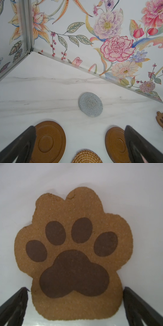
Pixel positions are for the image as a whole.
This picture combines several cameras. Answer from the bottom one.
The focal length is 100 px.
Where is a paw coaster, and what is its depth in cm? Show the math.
Pixel: (74, 244)
Edges: (14, 255), (132, 251)
Size in the image = sqrt((132 - 14)**2 + (255 - 251)**2) = 118 px
Real size ~ 11.8 cm
Distance = focal length * real size / size in the image = 100 * 11.8 / 118 = 10.0 cm
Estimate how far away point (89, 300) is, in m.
0.096
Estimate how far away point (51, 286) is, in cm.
10.0
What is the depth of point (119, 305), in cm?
9.3
